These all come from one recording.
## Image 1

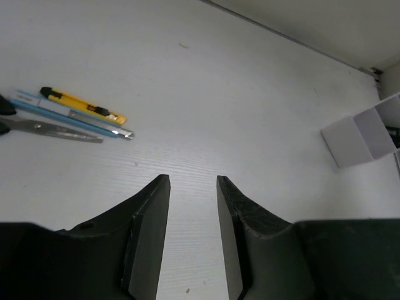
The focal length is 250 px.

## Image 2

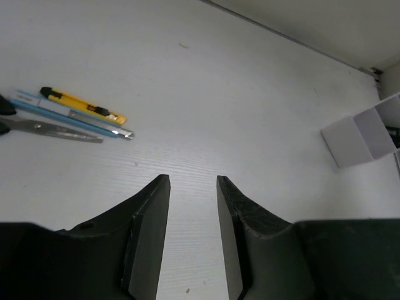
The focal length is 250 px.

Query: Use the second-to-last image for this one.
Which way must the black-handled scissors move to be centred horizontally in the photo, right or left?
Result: Right.
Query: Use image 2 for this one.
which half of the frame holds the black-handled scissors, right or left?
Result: Left.
